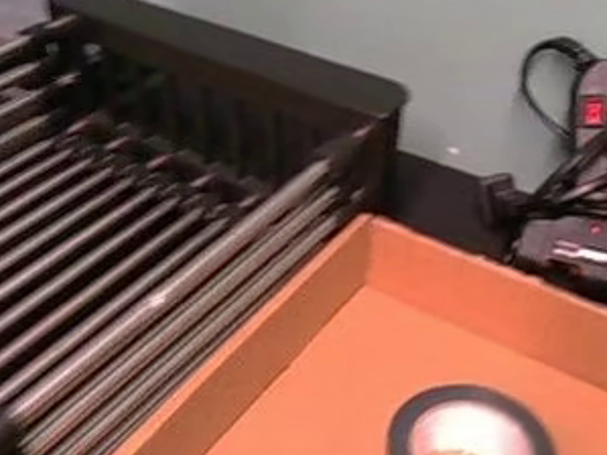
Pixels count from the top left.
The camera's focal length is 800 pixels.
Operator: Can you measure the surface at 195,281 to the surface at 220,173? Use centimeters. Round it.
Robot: 16
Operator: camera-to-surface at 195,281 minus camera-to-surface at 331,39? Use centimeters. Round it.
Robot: -20
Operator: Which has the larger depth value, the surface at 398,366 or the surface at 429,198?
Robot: surface at 429,198
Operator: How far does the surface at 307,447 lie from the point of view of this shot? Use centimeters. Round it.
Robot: 31
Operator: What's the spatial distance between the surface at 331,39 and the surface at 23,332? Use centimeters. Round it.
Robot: 24
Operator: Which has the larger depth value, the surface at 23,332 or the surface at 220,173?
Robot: surface at 220,173
